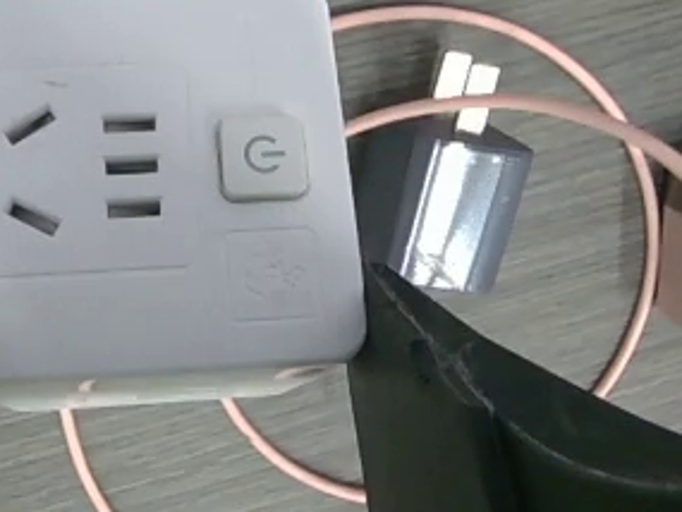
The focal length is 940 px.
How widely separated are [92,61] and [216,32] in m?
0.019

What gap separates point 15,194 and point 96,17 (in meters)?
0.029

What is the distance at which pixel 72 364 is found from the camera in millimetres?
124

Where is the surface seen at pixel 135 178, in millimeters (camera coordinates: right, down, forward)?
(-29, -11, 131)

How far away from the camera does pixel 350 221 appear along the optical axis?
0.136m

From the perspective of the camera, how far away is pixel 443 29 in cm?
21.6

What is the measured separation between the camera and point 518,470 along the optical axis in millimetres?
76

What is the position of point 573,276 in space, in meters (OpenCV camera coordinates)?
(0.059, 0.005, 0.256)

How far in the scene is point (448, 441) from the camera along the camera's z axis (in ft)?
0.301

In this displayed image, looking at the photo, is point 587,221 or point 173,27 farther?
point 587,221

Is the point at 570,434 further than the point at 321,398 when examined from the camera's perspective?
No

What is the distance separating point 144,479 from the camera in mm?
239

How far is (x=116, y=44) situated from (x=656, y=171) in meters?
0.162

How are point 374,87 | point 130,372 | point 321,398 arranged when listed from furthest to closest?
1. point 321,398
2. point 374,87
3. point 130,372

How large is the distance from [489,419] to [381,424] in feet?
0.113

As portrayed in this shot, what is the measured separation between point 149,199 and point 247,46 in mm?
27

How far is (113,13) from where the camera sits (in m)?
0.133

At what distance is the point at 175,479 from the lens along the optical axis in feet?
0.793

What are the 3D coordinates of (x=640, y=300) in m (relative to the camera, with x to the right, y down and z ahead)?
(0.078, 0.011, 0.266)

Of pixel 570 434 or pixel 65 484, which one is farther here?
pixel 65 484

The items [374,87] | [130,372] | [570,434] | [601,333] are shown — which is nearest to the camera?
[570,434]

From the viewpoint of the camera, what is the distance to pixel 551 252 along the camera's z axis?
0.251 m
